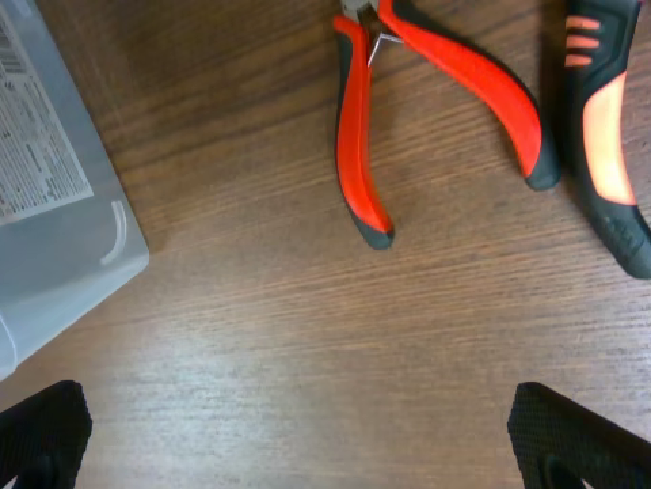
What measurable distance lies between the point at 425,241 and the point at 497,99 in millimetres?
58

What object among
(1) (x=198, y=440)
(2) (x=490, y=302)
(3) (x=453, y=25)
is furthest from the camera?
(1) (x=198, y=440)

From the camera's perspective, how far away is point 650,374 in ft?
0.551

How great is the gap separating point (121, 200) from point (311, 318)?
0.348ft

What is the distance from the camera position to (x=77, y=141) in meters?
0.184

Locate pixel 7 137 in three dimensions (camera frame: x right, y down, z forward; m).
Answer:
(-0.116, -0.039, 0.152)

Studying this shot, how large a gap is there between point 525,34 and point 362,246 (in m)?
0.093

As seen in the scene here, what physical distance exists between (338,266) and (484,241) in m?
0.060

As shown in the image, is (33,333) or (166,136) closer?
(33,333)

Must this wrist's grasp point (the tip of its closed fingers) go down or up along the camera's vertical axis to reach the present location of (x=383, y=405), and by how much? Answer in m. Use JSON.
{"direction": "down", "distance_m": 0.041}

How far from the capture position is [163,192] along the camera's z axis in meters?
0.205

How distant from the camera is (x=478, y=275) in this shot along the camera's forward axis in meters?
0.174

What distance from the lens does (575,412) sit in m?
0.079

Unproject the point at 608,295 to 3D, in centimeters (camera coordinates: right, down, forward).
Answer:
(10.1, 1.8, 16.2)

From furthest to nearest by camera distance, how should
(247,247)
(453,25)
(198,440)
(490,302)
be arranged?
(198,440), (247,247), (490,302), (453,25)

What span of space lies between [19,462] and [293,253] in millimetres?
135

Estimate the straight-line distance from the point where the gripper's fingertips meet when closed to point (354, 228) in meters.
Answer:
0.099

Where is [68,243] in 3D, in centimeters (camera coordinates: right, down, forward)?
(-10.3, 0.0, 16.9)

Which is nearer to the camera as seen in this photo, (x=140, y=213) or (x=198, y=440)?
(x=140, y=213)

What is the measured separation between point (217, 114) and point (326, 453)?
0.583 ft

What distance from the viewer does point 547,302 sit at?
0.170 meters

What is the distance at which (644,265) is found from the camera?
0.143m

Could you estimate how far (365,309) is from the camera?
0.194 metres

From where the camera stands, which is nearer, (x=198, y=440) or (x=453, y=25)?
(x=453, y=25)

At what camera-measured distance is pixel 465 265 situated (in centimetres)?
17.4

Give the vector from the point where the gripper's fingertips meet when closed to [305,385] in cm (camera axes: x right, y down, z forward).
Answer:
(-0.4, 3.6, 12.5)

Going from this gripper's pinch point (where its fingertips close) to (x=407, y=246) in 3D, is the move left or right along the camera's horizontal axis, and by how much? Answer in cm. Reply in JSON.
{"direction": "right", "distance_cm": 3.9}
